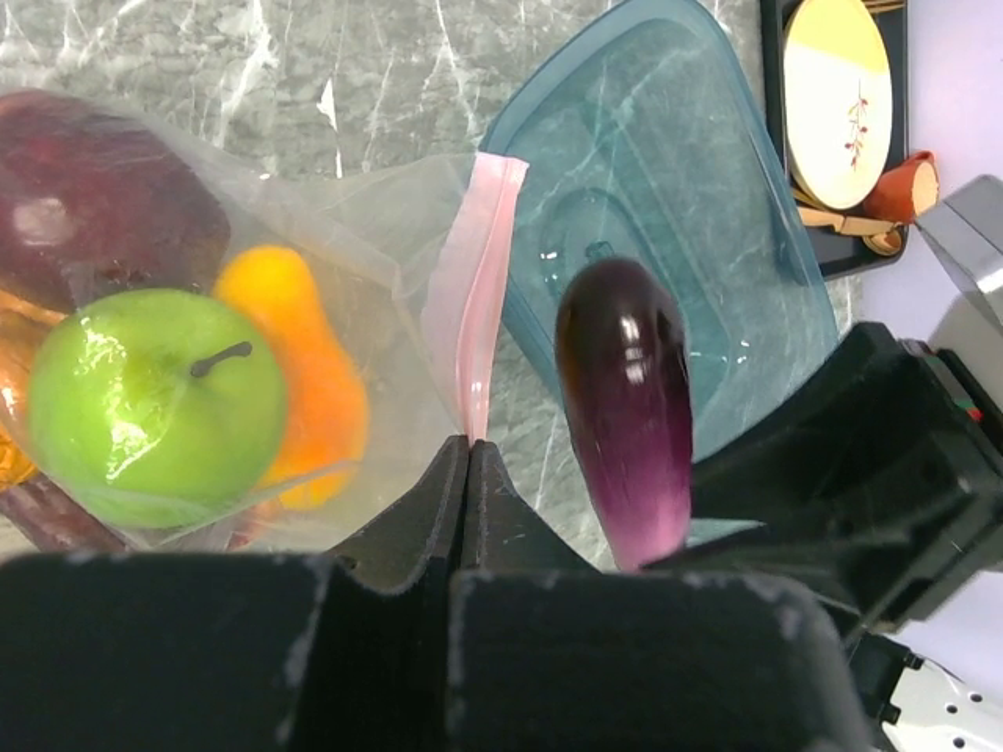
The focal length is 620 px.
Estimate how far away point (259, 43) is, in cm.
31.6
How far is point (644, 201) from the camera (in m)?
0.480
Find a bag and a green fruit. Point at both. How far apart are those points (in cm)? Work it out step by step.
Bag: at (245, 351), depth ≈ 22.5 cm
Green fruit: at (159, 431), depth ≈ 19.8 cm
Difference across the image ≈ 3.2 cm
Depth difference = 22.5 − 19.8 = 2.7 cm
Total distance = √(difference across the image² + depth difference²) = √(3.2² + 2.7²) = 4.2 cm
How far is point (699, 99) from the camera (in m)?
0.505
